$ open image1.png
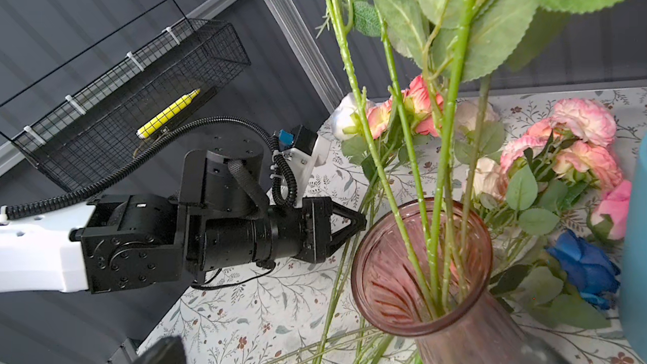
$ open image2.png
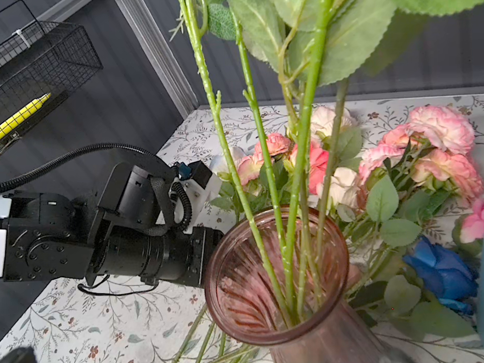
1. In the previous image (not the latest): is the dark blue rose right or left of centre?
right
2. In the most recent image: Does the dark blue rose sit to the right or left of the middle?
right
